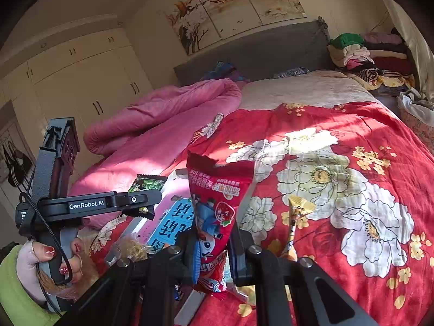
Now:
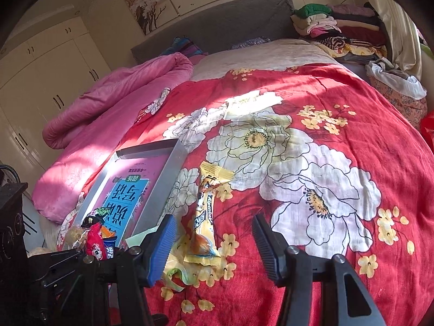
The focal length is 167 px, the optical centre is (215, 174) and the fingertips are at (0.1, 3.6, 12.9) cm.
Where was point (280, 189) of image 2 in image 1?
[347, 219]
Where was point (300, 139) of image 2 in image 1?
[358, 179]
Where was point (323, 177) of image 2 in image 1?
[376, 211]
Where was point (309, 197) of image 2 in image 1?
[367, 226]
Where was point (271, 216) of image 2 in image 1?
[341, 240]
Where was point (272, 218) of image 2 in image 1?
[342, 242]
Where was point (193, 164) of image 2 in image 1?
[265, 193]
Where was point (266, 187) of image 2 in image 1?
[336, 218]
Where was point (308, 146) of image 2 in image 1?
[365, 185]
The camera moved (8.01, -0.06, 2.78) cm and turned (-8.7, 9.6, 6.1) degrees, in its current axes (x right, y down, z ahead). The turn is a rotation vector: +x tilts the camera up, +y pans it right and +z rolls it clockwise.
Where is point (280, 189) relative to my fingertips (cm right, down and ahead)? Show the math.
Match in image 1: (347, 219)
Lens distortion: too large to triangulate
Depth ≈ 17.2 cm
Right of the camera ≈ 7.2 cm
Down from the camera ≈ 1.6 cm
From the fingertips = (right, down, depth) - fingertips = (7.2, 1.6, 17.2) - (0.1, 3.6, 12.9) = (7.1, -2.0, 4.3) cm
Between the fingers? no
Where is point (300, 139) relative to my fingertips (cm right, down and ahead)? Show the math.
Match in image 1: (358, 179)
Lens distortion: too large to triangulate
Depth ≈ 20.5 cm
Right of the camera ≈ 11.7 cm
Down from the camera ≈ -4.8 cm
From the fingertips = (right, down, depth) - fingertips = (11.7, -4.8, 20.5) - (0.1, 3.6, 12.9) = (11.6, -8.4, 7.6) cm
Between the fingers? no
